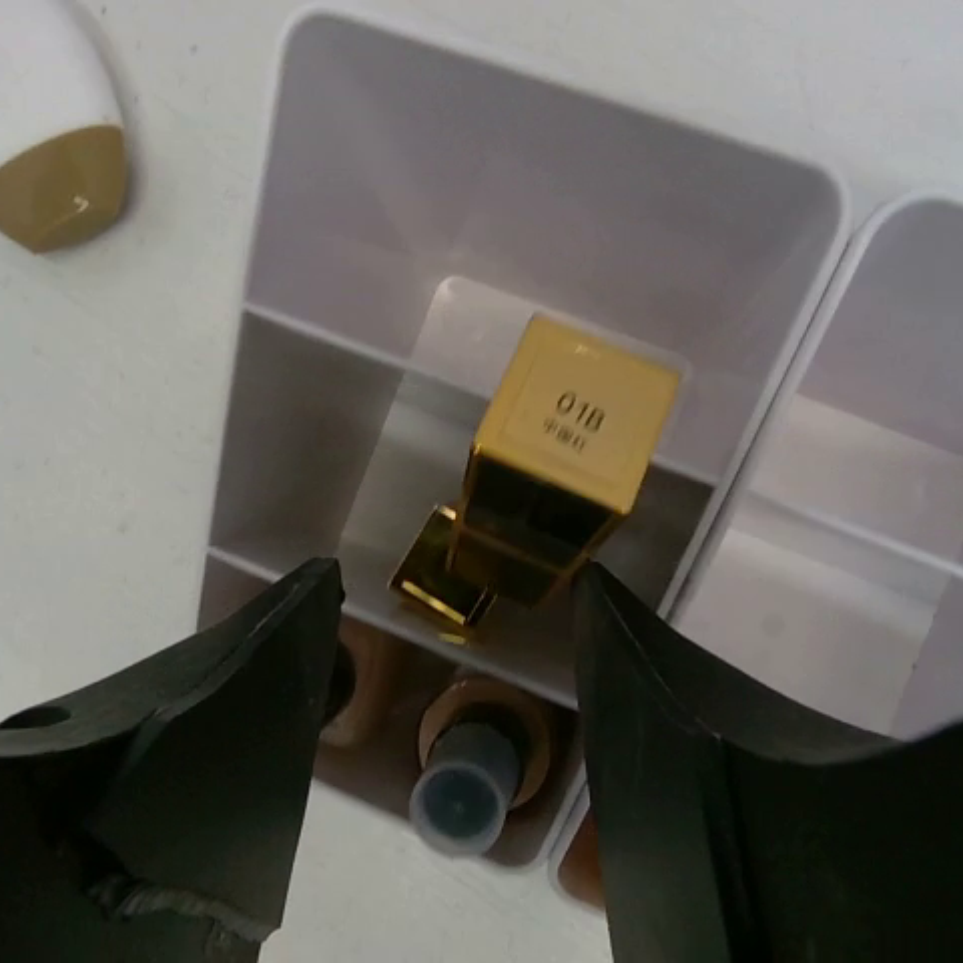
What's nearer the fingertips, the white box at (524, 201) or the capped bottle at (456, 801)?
capped bottle
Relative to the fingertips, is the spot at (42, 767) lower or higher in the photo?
lower
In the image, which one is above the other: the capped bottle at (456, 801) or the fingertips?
the fingertips
